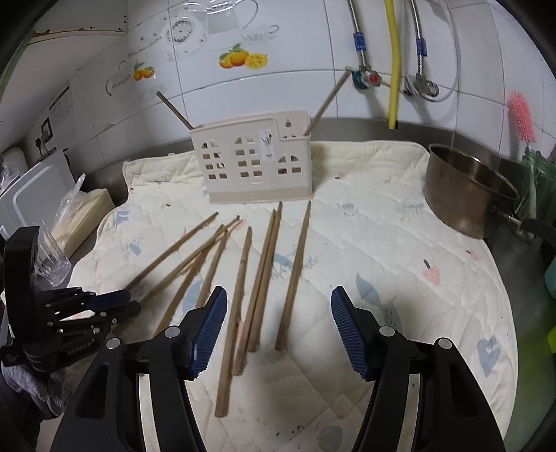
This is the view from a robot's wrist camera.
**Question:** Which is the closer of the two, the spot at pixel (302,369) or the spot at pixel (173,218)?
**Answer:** the spot at pixel (302,369)

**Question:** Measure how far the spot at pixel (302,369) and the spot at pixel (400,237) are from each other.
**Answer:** 20.5 cm

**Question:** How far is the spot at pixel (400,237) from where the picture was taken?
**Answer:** 25.1 cm

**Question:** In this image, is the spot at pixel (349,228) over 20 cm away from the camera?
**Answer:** yes

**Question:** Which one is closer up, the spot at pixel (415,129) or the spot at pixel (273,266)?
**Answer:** the spot at pixel (273,266)

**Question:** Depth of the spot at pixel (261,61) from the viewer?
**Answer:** 32.5 cm

